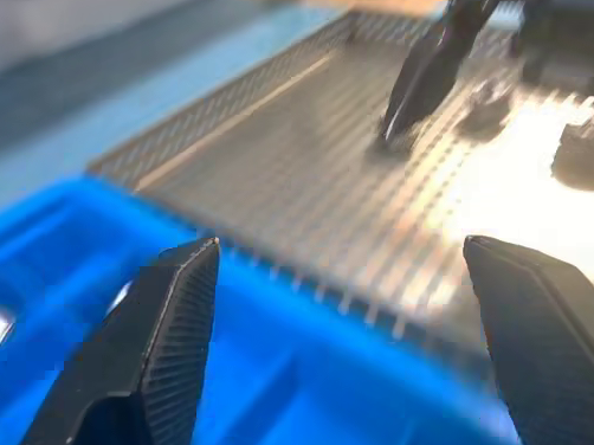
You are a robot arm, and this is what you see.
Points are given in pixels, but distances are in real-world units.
Based on this photo, what's the distance between point (x=28, y=227) and point (x=349, y=309)? Tell me briefly.
About 18.8 cm, straight-line.

What depth does the camera see point (x=520, y=262) at? Tell me briefly.
Somewhere near 8.4 cm.

camera to point (x=396, y=279) distance pls
Tell me briefly.
27.4 cm from the camera.

Which is closest to the camera between point (x=589, y=84) and point (x=28, y=227)? Tell me briefly.
Point (x=589, y=84) is in front.

what is distance of point (x=366, y=297) to the camera
Tell me briefly.
It's 26.6 cm away.

Distance of point (x=349, y=309) from the lens? Tell me briefly.
Approximately 26.0 cm.

What depth would a depth sensor at the camera report for point (x=290, y=318)? Tell me briefly.
19.0 cm or so.

